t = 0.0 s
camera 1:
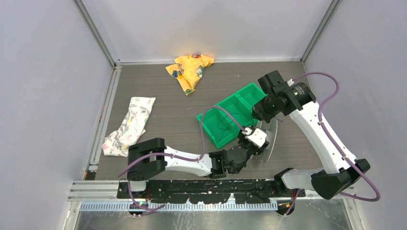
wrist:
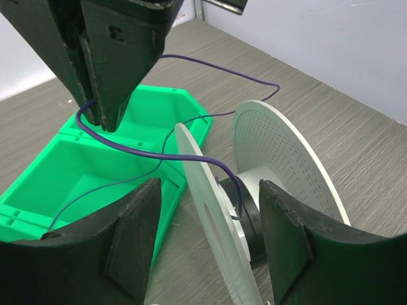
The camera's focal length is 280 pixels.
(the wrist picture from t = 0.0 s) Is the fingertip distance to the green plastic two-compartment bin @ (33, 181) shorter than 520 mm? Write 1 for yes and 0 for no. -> 1
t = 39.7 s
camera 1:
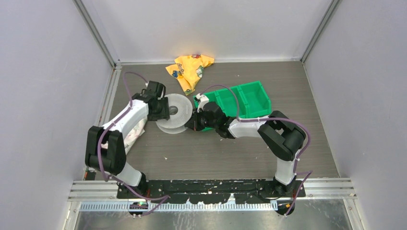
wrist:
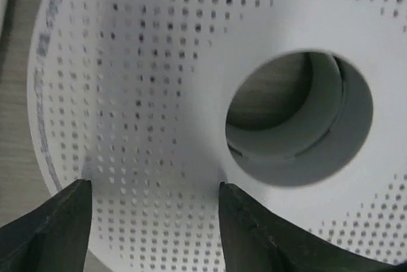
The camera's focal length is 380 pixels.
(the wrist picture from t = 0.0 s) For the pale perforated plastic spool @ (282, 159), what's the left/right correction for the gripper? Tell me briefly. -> Estimate: 53 mm to the right.
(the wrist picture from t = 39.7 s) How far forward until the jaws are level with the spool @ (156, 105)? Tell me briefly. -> I'd say 15 mm.
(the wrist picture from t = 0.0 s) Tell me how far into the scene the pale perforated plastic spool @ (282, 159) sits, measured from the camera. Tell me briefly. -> Somewhere near 206 mm.
